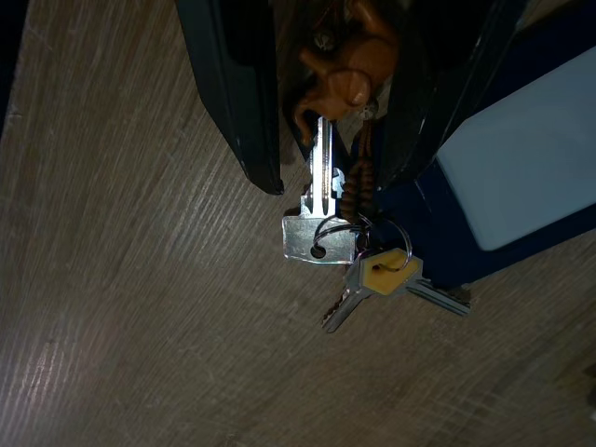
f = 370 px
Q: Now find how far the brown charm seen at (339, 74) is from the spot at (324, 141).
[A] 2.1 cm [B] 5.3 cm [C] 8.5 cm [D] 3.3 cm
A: [A]
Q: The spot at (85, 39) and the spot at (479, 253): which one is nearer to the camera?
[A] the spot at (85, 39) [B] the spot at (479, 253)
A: [A]
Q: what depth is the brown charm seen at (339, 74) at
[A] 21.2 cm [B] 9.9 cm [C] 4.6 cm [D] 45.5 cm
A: [B]
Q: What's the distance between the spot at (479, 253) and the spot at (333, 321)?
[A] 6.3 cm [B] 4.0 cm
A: [A]
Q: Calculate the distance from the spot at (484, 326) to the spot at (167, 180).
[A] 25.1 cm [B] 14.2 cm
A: [B]
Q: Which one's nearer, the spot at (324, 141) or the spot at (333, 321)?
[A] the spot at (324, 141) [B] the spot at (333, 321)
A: [A]
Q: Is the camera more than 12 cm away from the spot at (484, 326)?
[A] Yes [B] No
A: [A]
